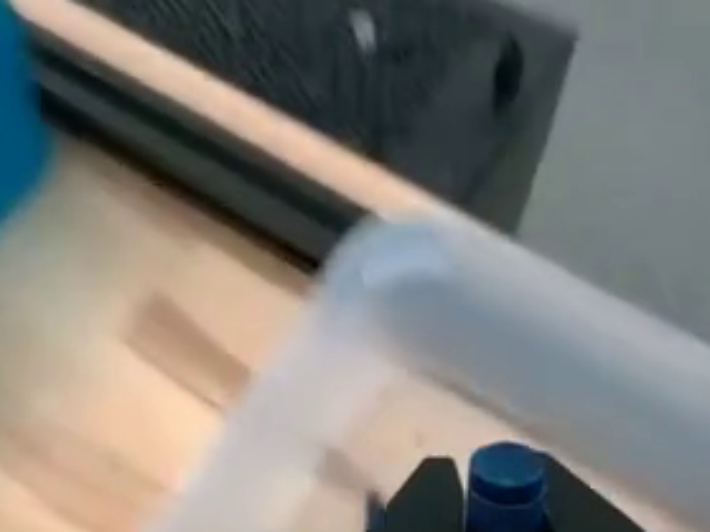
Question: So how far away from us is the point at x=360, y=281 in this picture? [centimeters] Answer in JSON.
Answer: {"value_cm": 18.5}

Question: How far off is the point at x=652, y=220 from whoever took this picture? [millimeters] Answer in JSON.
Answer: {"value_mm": 1219}

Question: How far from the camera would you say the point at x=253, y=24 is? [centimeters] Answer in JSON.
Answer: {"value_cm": 68.5}

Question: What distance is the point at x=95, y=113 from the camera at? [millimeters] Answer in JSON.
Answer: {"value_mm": 265}

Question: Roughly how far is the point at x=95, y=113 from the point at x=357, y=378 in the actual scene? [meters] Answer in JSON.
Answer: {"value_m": 0.119}

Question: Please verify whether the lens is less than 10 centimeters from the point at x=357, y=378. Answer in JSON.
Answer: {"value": false}

